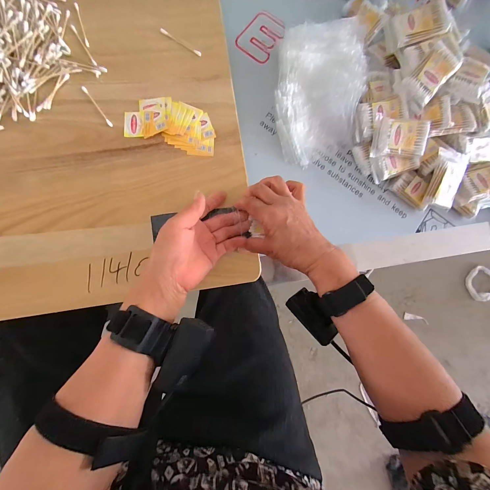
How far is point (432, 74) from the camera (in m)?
0.37
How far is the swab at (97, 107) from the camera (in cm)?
34.3
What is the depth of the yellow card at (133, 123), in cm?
34.7
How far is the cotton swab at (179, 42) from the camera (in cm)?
36.7
